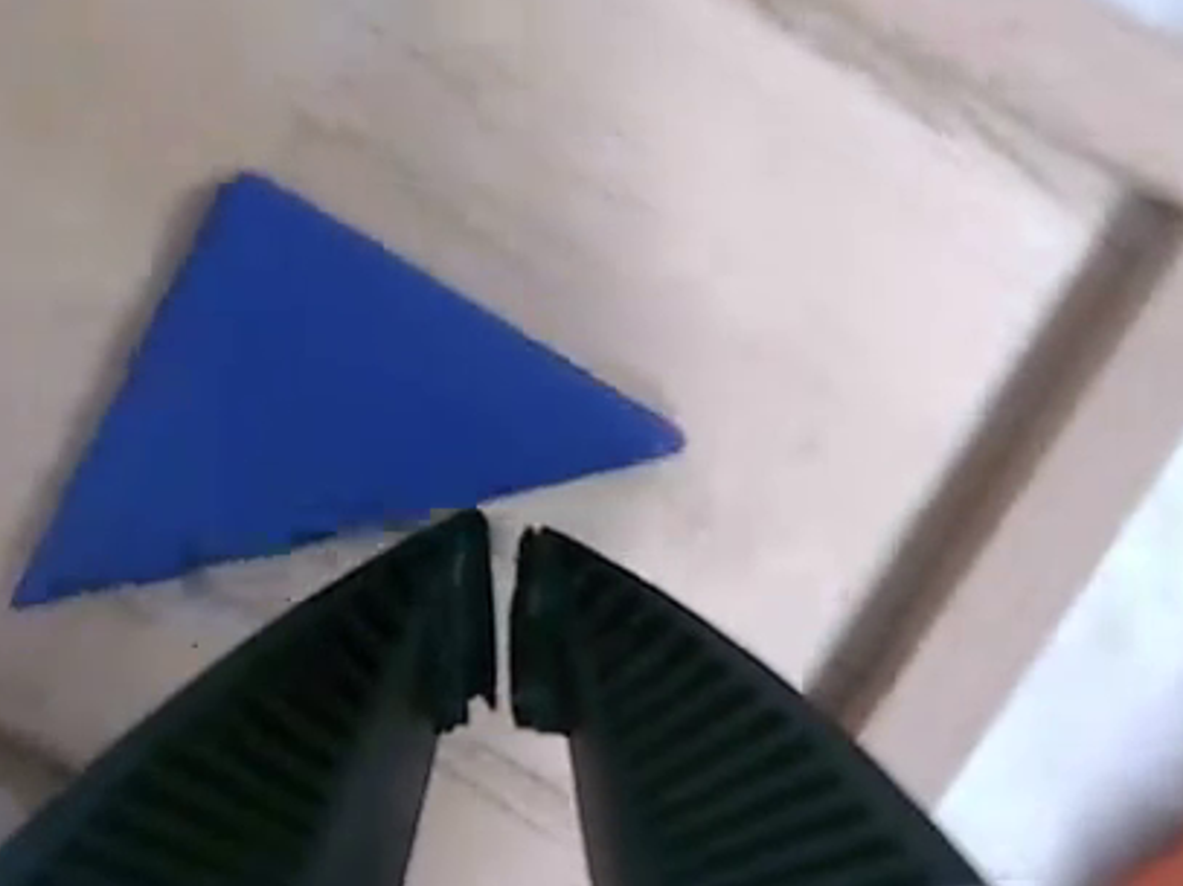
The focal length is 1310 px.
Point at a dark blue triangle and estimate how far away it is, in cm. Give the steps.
Pixel: (324, 413)
Edges: (271, 180), (350, 528)
Apparent size = √((350 - 271)² + (528 - 180)²) = 357 px
Physical size ≈ 3.4 cm
Depth = focal length · physical size / apparent size = 1310 · 3.4 / 357 = 12.5 cm
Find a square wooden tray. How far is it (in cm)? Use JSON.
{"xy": [960, 196], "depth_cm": 11.7}
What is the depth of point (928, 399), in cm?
12.1
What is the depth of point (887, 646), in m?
0.126
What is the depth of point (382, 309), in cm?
12.1
